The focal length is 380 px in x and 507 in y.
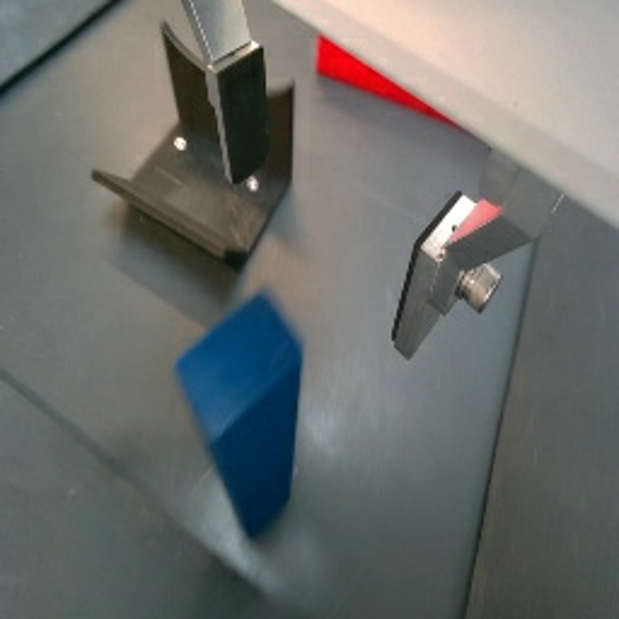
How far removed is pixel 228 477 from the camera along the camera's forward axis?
0.405ft

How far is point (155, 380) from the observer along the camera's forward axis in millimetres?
261

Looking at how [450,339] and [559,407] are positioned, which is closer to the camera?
[559,407]

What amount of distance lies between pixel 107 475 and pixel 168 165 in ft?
0.663

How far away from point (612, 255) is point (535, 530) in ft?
0.528

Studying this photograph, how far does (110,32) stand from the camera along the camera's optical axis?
1.379 ft

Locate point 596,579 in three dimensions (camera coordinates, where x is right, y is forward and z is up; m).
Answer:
(0.138, 0.176, -0.095)

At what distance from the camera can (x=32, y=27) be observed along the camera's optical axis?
0.386 m

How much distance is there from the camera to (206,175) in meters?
0.330

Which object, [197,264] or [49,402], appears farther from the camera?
[197,264]

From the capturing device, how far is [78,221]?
0.313 meters

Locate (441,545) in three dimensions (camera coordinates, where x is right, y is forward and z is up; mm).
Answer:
(84, 228, -108)

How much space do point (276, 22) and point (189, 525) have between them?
41.6cm

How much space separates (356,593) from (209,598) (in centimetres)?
8.4

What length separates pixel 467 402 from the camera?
0.265 m

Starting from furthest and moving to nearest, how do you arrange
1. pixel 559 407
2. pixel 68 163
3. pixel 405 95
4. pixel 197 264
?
pixel 405 95, pixel 68 163, pixel 197 264, pixel 559 407

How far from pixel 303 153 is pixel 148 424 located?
0.225 metres

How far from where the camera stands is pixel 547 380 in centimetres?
24.5

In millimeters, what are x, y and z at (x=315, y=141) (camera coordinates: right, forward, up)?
(13, 365, 122)

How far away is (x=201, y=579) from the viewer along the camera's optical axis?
7.69 inches

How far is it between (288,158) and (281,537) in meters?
0.222

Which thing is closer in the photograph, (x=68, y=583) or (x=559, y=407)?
(x=68, y=583)

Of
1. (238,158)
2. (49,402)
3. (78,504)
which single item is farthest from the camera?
(49,402)
